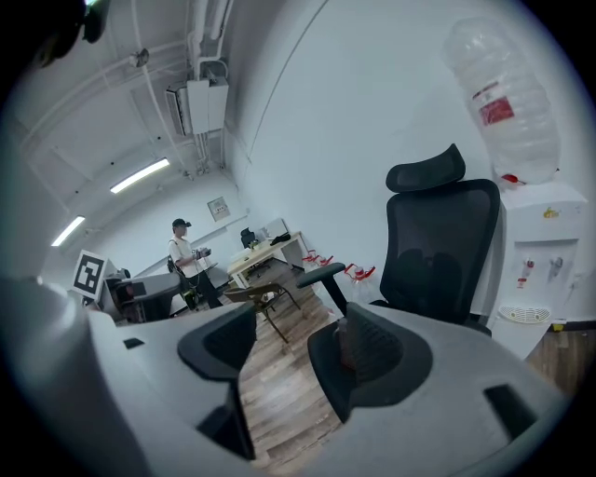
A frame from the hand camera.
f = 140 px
Order the surface at (252, 239) and the surface at (335, 291) by distance to the camera: which is closest?
(A) the surface at (252, 239)
(B) the surface at (335, 291)

B

Find the depth of the surface at (278, 129).
(A) 2.35 meters
(B) 0.29 meters
(C) 1.17 meters
(D) 0.58 meters

C

Compute the depth of the surface at (187, 307) in camera coordinates.
(A) 6.04 meters
(B) 2.84 meters

B

Tell me the distance from the camera to the surface at (248, 233).
(A) 6.97 meters
(B) 9.98 meters
(C) 3.40 meters
(D) 4.87 meters

C

What is the true 3D distance from the surface at (278, 129) to the surface at (252, 239)?
(A) 11.26 meters
(B) 2.64 meters
(C) 5.45 meters
(D) 1.28 meters

B

Tell me the distance from the camera to the surface at (300, 310).
(A) 0.69 meters
(B) 1.46 meters

B

Determine the distance from the surface at (335, 291) to the surface at (187, 307).
(A) 4.11 meters
(B) 6.60 meters

A

Let me know the depth of the surface at (183, 191).
(A) 4.37 meters
(B) 1.97 meters
(C) 2.93 meters

C

